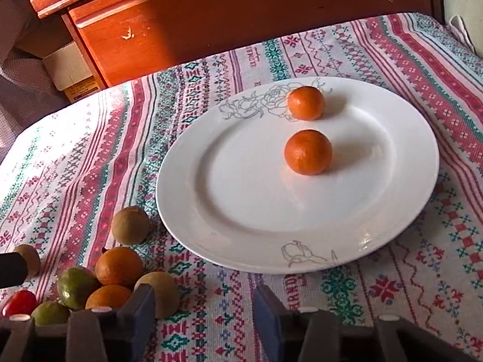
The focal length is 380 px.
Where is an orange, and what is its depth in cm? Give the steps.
Location: (307, 151)
Edge pixels: (308, 129), (308, 174)
Apparent size = 174 - 129 = 45 px
Actual size ≈ 3.0 cm
Depth = focal length · actual size / apparent size = 380 · 3.0 / 45 = 25.3 cm
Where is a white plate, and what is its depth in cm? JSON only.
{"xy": [232, 201], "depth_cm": 26.0}
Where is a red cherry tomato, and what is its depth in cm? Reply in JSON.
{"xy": [22, 301], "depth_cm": 24.9}
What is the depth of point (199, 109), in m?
0.357
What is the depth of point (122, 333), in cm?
9.4
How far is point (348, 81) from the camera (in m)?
0.297
